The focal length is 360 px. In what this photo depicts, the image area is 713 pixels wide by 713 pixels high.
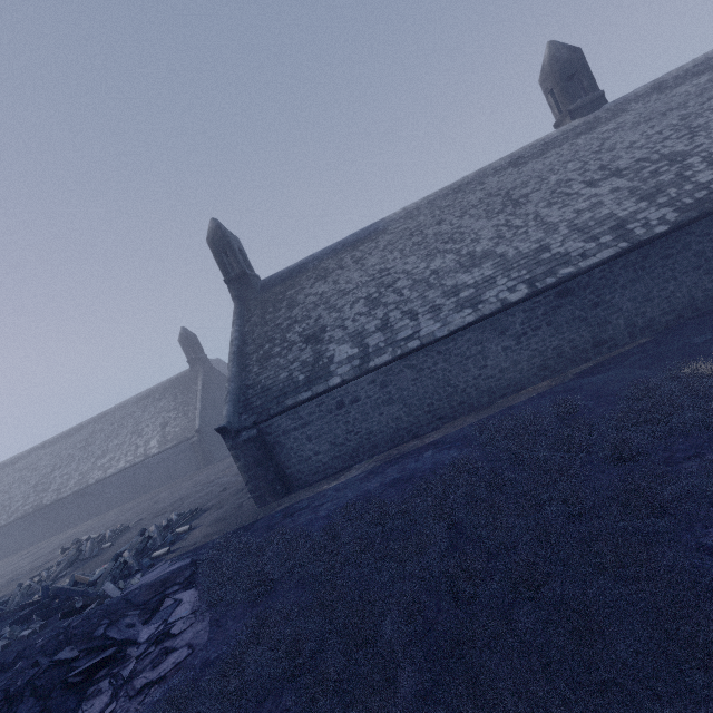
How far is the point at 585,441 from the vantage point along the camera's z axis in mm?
6684

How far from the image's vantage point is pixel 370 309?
14.2 meters

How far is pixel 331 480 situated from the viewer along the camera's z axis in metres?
12.1

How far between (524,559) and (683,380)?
5541 millimetres

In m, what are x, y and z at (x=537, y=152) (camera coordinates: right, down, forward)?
(8.71, -9.84, 17.16)

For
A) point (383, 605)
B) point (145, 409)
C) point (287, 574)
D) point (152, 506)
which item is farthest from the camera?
point (145, 409)

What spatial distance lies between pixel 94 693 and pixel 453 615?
6.81 m

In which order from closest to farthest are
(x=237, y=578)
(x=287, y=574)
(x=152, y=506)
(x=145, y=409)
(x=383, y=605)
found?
1. (x=383, y=605)
2. (x=287, y=574)
3. (x=237, y=578)
4. (x=152, y=506)
5. (x=145, y=409)

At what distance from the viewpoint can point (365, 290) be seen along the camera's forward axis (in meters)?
15.1

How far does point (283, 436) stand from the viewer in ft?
42.4

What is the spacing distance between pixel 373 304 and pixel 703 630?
1236 cm

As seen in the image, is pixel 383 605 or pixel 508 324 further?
pixel 508 324

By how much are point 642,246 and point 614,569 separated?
11.3m

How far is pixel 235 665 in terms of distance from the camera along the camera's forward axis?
511 centimetres

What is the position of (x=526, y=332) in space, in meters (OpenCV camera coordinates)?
(5.68, -0.80, 11.91)

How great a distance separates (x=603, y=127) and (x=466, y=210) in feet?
24.6

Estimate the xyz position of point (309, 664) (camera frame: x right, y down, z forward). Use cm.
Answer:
(-64, 417, 482)

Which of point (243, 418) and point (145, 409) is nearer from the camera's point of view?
point (243, 418)

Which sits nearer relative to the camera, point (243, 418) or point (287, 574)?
point (287, 574)

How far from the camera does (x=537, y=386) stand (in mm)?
11820

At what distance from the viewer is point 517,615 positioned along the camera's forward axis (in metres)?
3.97

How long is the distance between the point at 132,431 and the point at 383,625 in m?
36.5

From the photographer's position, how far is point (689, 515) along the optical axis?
4.25 metres
